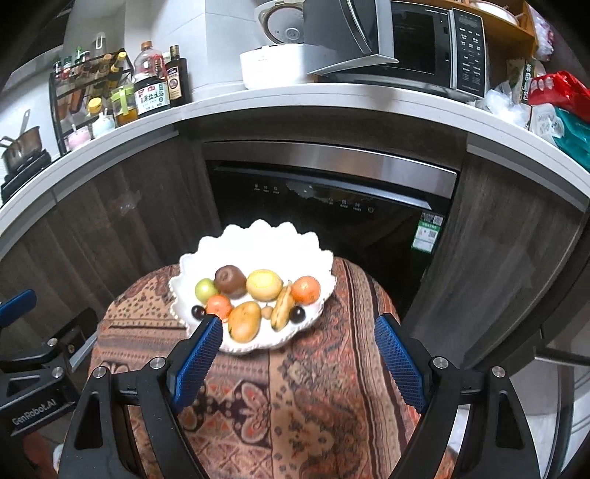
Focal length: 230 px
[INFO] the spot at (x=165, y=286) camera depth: 43.9 cm
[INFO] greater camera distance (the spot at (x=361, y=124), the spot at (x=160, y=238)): the spot at (x=160, y=238)
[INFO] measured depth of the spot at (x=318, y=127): 36.7 cm
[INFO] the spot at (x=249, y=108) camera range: 39.7 cm
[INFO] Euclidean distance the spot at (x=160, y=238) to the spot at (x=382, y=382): 61.3 cm
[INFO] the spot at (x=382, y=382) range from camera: 27.5 cm
